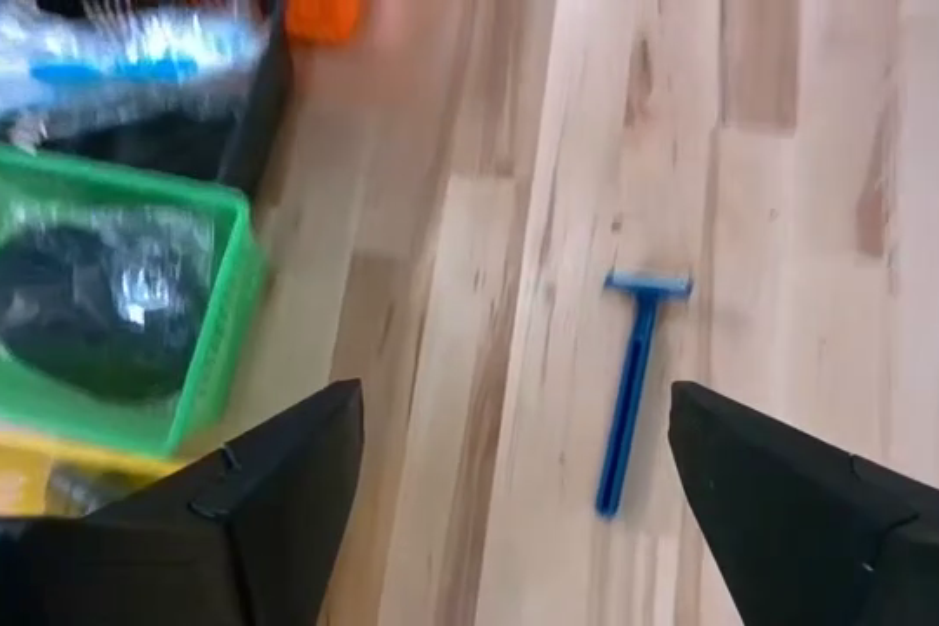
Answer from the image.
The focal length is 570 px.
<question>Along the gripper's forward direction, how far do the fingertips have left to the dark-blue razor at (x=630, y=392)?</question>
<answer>14.2 cm.</answer>
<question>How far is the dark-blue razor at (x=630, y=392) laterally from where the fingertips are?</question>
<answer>6.6 cm to the right.</answer>
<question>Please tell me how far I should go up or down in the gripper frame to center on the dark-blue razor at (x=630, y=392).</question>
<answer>6.8 cm down.</answer>
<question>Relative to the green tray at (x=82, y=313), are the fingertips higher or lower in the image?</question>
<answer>Lower.</answer>
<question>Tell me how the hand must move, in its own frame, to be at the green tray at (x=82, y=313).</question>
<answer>18.5 cm to the left, 2.9 cm down, 14.1 cm forward.</answer>
